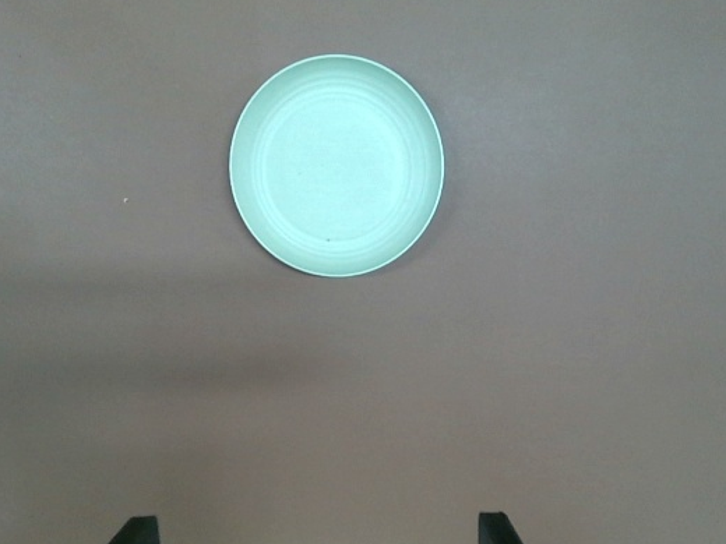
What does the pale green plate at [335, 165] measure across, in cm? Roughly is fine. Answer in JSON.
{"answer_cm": 23}
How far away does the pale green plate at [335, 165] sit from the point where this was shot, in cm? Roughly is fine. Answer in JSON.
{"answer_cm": 59}
